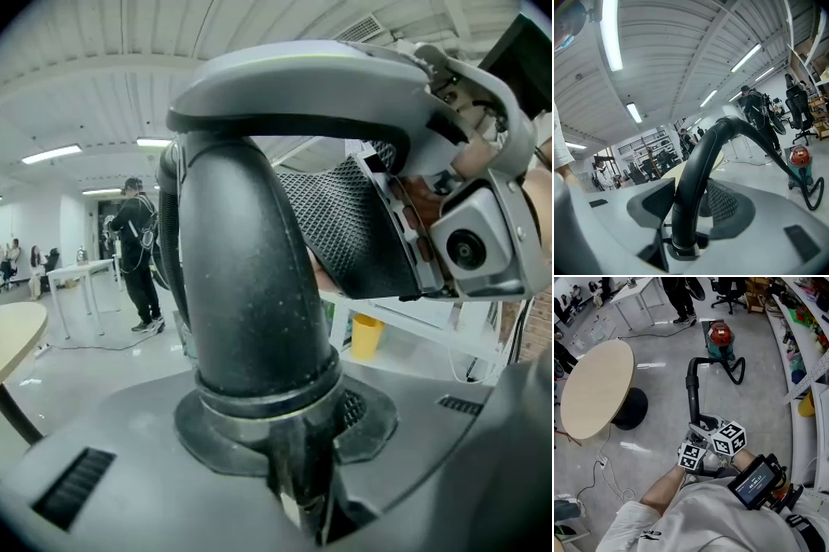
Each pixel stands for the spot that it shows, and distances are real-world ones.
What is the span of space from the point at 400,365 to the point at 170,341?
6.565 feet

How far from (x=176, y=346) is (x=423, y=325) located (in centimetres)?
190.4

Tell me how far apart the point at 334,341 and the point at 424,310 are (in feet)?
2.163

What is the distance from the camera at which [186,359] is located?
1.206m

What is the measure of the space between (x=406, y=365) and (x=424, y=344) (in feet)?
1.187

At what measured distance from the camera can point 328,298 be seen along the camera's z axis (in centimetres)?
114.5

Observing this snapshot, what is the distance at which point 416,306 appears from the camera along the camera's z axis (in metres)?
0.687

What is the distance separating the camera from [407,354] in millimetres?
962

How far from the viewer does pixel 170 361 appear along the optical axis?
1153 millimetres

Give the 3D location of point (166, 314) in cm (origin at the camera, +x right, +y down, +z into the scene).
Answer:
(-148.1, 51.5, 195.6)

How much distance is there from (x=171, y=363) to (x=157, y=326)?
68.8 centimetres

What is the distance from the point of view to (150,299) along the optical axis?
62.87 inches

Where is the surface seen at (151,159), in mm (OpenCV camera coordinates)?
(-2802, -2599, 2677)

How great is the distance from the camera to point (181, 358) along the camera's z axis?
1.212m

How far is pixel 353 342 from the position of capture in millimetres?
1043

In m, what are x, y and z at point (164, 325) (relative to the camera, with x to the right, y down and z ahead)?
(-1.302, 0.569, 1.662)

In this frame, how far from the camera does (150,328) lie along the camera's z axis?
1.511 meters

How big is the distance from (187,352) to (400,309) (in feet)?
5.096
